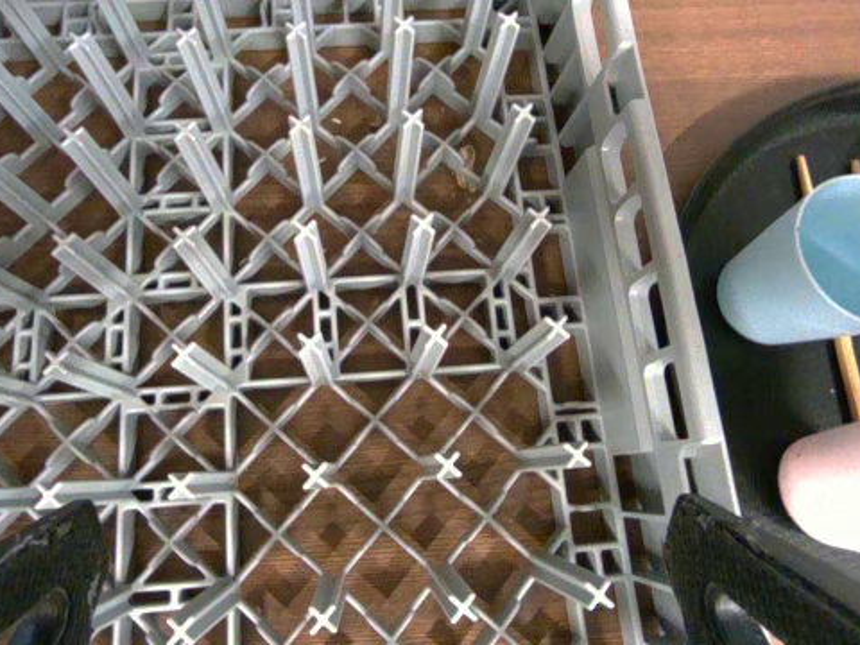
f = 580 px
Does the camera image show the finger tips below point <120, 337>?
yes

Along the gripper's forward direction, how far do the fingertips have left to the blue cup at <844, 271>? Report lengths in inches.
8.5 in

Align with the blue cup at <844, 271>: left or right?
right

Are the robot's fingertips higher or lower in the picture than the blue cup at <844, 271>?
lower

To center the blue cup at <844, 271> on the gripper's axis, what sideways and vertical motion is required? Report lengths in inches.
right by 9.5 in / down by 1.4 in

